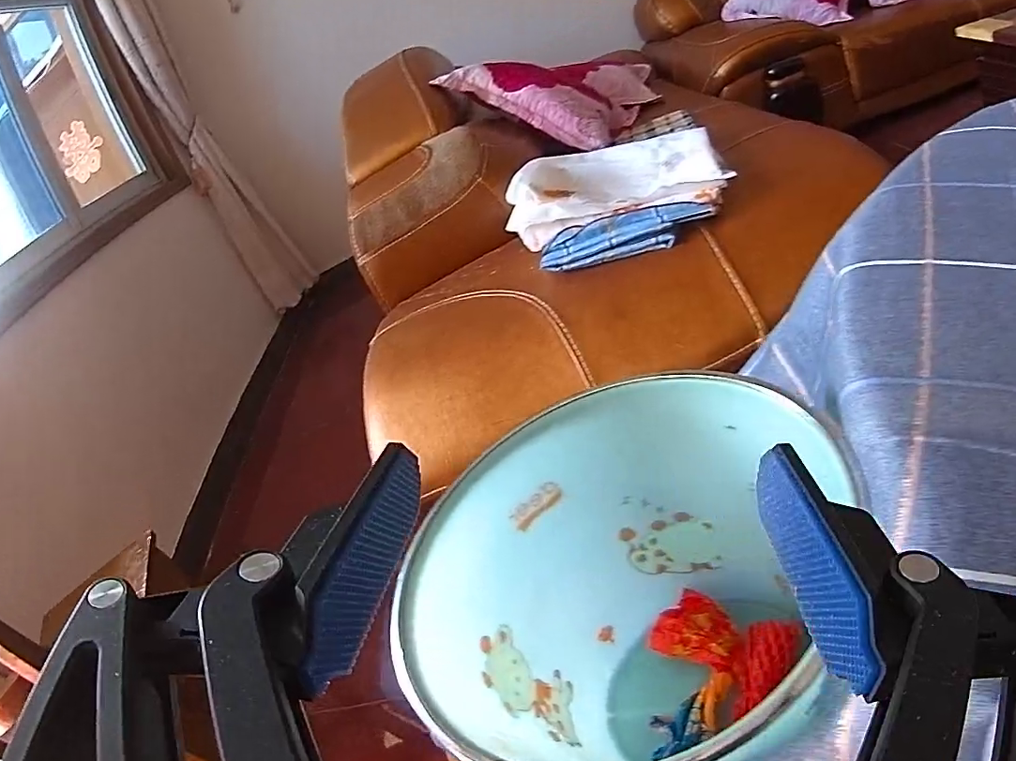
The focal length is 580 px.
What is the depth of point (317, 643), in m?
0.06
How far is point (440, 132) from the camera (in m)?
1.23
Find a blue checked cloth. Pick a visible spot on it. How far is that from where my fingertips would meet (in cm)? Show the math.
Where the fingertips would meet: pixel (586, 456), depth ~ 13.1 cm
Blue checked cloth: pixel (630, 233), depth ~ 87.3 cm
Ahead = object depth - fingertip depth = 87.3 - 13.1 = 74.2 cm
Right of the fingertips ~ 6.6 cm
Down from the fingertips ~ -14.3 cm
Straight-line distance = sqrt(ahead**2 + right**2 + down**2) = sqrt(74.2**2 + 6.6**2 + (-14.3)**2) = 75.9 cm
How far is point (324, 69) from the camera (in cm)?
216.4
